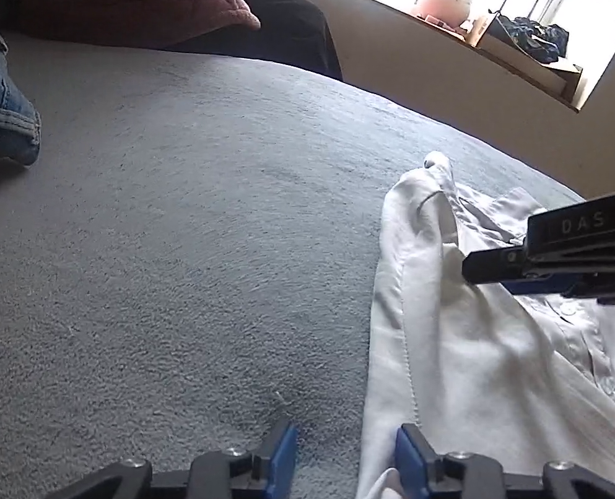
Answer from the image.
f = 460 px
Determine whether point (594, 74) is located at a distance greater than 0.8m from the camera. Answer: Yes.
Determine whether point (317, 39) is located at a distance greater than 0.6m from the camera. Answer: Yes.
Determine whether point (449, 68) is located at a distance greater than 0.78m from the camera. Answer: Yes.
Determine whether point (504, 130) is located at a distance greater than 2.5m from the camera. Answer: No.
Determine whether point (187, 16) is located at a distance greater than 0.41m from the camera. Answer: Yes.
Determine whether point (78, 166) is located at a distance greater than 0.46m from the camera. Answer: No.
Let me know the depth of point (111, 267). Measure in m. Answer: 0.193
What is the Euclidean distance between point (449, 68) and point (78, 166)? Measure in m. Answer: 1.317
